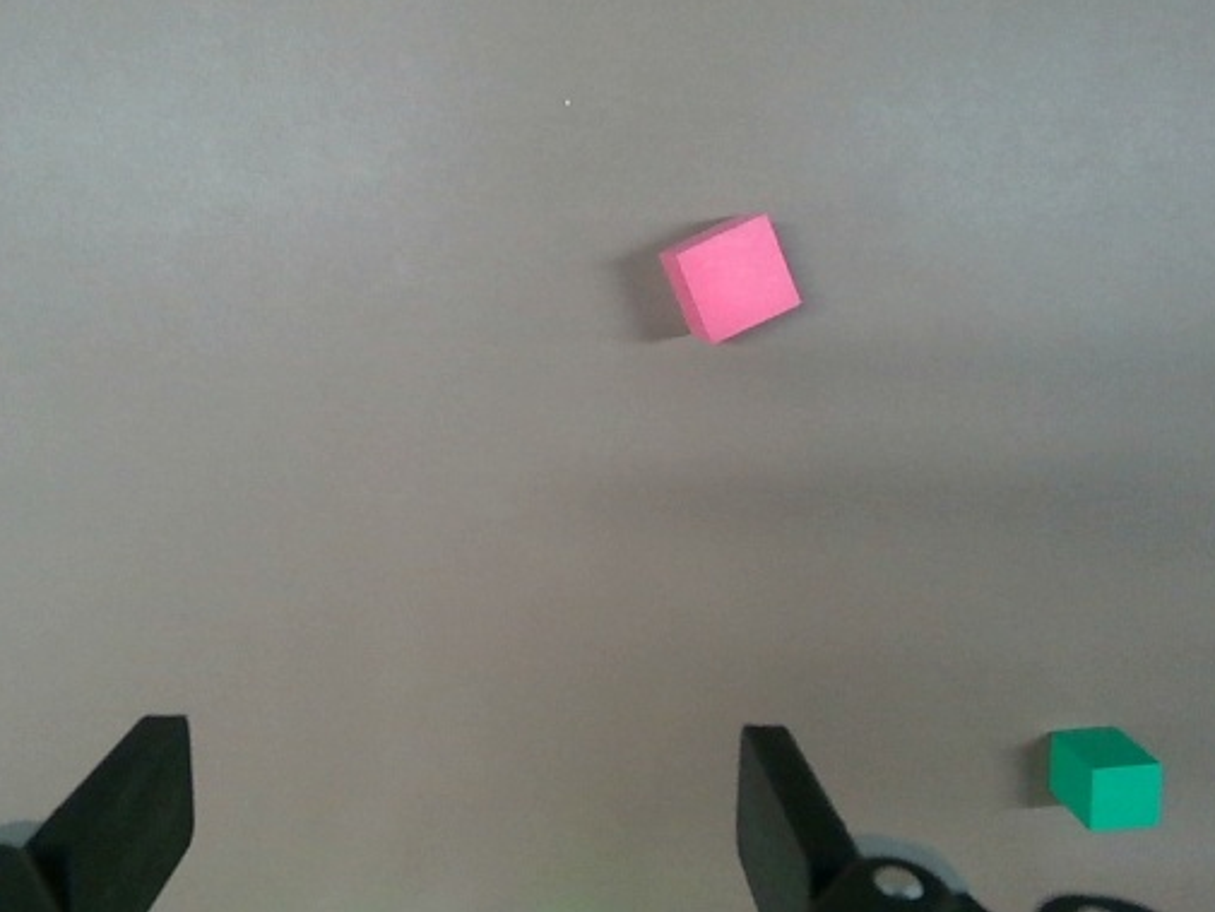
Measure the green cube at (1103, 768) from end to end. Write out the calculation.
Real size ~ 7.2 cm
Edge pixels: (1103, 727), (1103, 831)
Apparent size = 831 - 727 = 104 px
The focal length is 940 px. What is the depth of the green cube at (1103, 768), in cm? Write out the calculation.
Depth = focal length * real size / apparent size = 940 * 7.2 / 104 = 65.1 cm
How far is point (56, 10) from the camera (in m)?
0.57
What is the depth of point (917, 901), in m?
0.10
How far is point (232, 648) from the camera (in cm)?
66.1
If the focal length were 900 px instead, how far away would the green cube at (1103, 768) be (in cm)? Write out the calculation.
Depth = focal length * real size / apparent size = 900 * 7.2 / 104 = 62.3 cm
